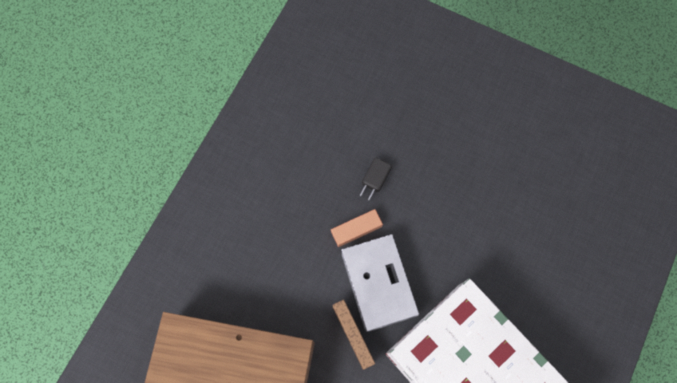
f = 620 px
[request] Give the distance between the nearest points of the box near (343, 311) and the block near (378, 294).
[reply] 0.9 cm.
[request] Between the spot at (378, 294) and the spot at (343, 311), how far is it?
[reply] 4.9 cm.
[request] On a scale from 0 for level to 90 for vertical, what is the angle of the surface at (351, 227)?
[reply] 0 degrees.
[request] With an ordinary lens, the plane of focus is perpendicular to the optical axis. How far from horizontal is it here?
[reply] 16 degrees.
